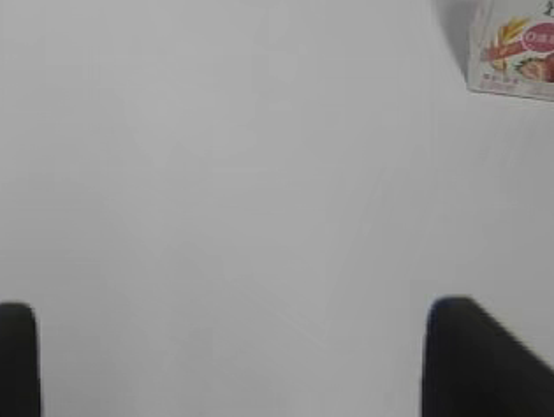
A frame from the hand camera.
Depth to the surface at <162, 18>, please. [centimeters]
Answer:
~45.0 cm.
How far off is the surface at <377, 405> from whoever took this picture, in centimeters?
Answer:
~33.3 cm.
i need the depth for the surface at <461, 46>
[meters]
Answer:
~0.444 m.
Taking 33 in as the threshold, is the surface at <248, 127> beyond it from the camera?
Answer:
No.
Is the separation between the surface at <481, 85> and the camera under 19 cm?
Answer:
No.
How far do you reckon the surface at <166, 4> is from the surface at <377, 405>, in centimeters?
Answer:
~23.9 cm.
